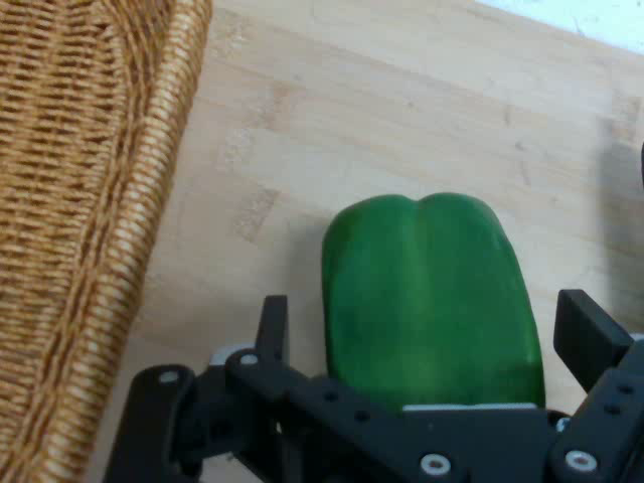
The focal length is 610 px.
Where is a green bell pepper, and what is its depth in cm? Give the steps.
Location: (428, 292)
Opposite edges: (325, 305), (527, 298)
Span in the image = √((527 − 325)² + (305 − 298)²) = 202 px
Real span ≈ 5.9 cm
Depth = focal length × real span / span in the image = 610 × 5.9 / 202 = 17.8 cm
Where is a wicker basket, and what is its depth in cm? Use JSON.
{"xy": [82, 201], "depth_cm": 23.3}
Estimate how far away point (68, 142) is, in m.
0.242
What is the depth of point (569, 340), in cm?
17.2
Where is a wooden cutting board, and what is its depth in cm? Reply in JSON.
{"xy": [352, 121], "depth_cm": 25.3}
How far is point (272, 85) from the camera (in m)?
0.258
